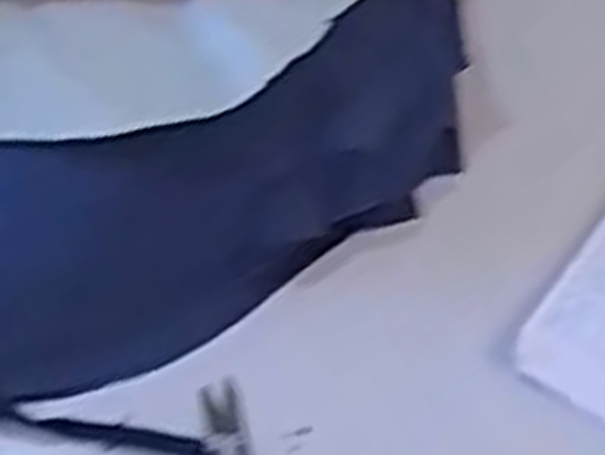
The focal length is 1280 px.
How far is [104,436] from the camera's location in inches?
31.07

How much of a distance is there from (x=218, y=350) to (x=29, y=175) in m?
0.159

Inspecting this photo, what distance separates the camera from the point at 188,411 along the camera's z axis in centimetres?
79.4

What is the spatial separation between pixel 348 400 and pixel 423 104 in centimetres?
20.3

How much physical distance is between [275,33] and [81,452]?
0.281 meters

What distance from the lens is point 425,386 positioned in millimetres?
794

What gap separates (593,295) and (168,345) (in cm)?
27.5

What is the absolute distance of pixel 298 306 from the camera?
83.7 cm

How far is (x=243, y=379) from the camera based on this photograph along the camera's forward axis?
80.7 cm

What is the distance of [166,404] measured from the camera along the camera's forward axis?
0.799m

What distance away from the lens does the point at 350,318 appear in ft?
2.710

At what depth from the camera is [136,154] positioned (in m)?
0.796

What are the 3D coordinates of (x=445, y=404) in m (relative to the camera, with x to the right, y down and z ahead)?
(0.087, 0.108, 0.786)

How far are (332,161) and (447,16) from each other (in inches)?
6.32

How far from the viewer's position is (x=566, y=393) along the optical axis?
30.70 inches

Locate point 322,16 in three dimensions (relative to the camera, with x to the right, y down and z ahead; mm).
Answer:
(13, -134, 817)

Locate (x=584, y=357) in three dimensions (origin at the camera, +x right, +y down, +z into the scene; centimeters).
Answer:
(17.6, 8.1, 79.2)

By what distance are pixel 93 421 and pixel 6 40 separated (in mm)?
253
